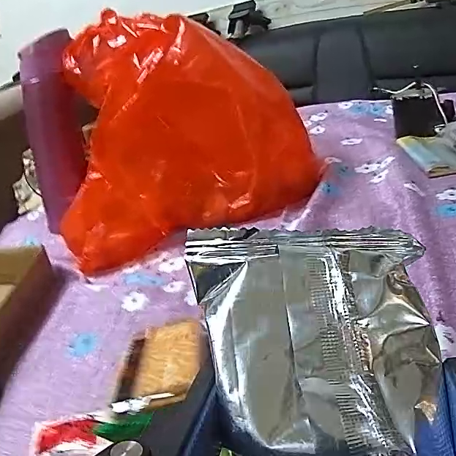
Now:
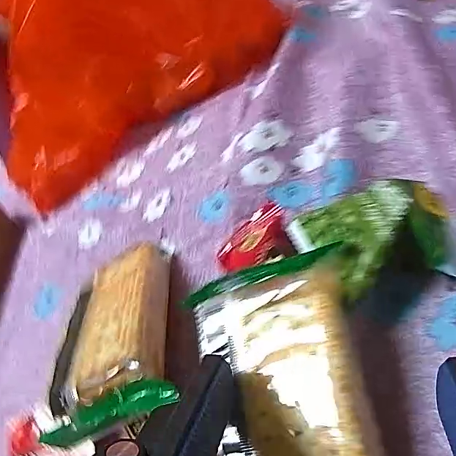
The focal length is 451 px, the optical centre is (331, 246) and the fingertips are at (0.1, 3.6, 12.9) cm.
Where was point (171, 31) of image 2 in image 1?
[232, 158]
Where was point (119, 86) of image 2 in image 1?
[179, 190]
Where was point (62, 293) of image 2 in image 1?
[100, 342]
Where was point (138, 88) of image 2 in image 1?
[194, 196]
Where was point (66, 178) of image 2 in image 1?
[114, 251]
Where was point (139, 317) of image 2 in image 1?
[193, 363]
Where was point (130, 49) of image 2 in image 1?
[195, 162]
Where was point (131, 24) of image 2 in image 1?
[201, 141]
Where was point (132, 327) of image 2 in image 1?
[190, 367]
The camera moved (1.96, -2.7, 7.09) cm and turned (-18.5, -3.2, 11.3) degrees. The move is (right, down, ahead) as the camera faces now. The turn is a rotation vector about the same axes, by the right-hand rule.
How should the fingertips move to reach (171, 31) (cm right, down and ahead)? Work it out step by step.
In image 1: (232, 158)
Lens distortion: too large to triangulate
Depth ≈ 27.0 cm
Right of the camera ≈ -11.0 cm
Down from the camera ≈ -14.8 cm
From the fingertips = (right, down, depth) − fingertips = (-11.0, -14.8, 27.0) − (0.1, 3.6, 12.9) = (-11.1, -18.4, 14.1) cm
If I closed now, would that point be between the fingertips? no
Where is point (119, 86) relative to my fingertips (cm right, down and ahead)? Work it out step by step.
In image 1: (179, 190)
Lens distortion: too large to triangulate
Depth ≈ 27.4 cm
Right of the camera ≈ -14.7 cm
Down from the camera ≈ -11.1 cm
From the fingertips = (right, down, depth) − fingertips = (-14.7, -11.1, 27.4) − (0.1, 3.6, 12.9) = (-14.8, -14.7, 14.5) cm
If I closed now, would that point be between the fingertips? no
